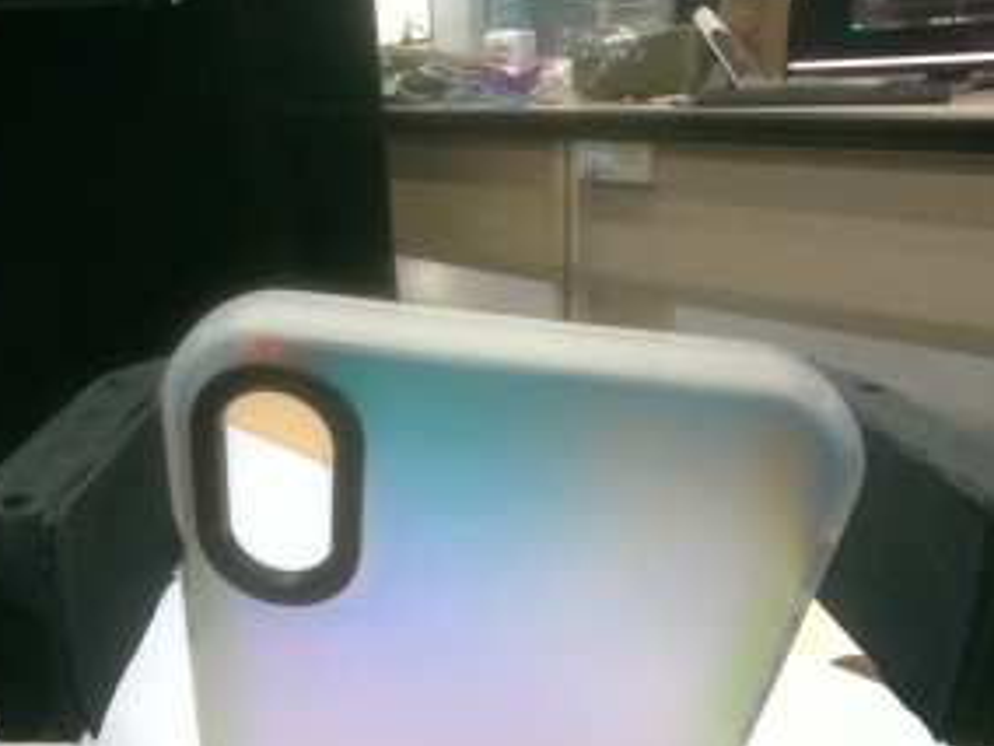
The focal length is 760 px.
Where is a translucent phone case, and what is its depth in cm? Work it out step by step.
Location: (509, 541)
Endpoints: (180, 528), (841, 528)
Span in the image = 841 - 180 = 661 px
Actual span: about 7.0 cm
Distance from the camera = focal length * actual span / span in the image = 760 * 7.0 / 661 = 8.0 cm
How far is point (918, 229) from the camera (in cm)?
135.0
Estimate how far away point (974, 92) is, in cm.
141.4
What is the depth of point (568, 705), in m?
0.091
